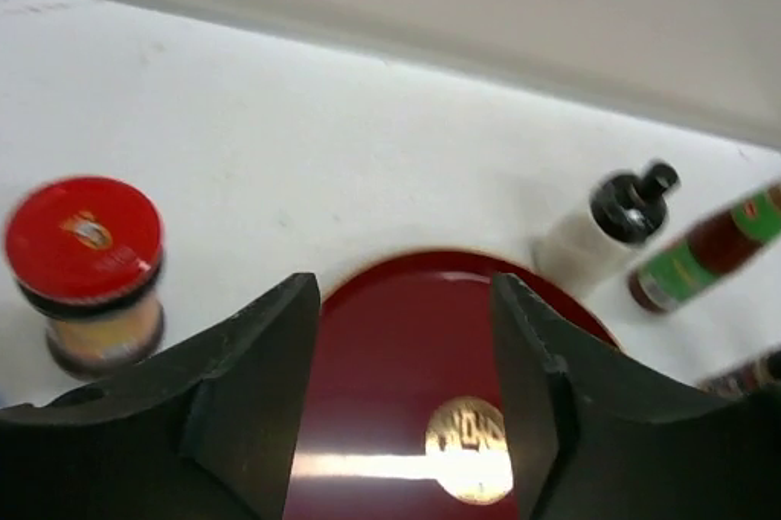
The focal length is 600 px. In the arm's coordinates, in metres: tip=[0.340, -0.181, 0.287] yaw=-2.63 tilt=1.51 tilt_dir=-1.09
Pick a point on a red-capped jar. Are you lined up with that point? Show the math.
Red-capped jar: pixel (84, 238)
Going straight down, the gripper lands at: (251, 497)
Offset right in the picture: about -0.106 m
Offset up in the picture: about 0.078 m
Picture right, in the arm's axes = (cos(yaw), sin(yaw)) = (cos(-2.63), sin(-2.63)) = (-0.872, -0.490)
Picture up, in the arm's axes = (-sin(yaw), cos(yaw)) = (0.490, -0.872)
Move = offset right * picture right + offset up * picture up = -0.106 * (-0.872, -0.490) + 0.078 * (0.490, -0.872) = (0.131, -0.016) m
Goal = tip + move = (0.340, -0.181) + (0.131, -0.016) = (0.471, -0.197) m
Distance to move = sqrt(0.131^2 + (-0.016)^2) = 0.132 m
Lined up (within 0.02 m)? 0.132 >= 0.02, so no
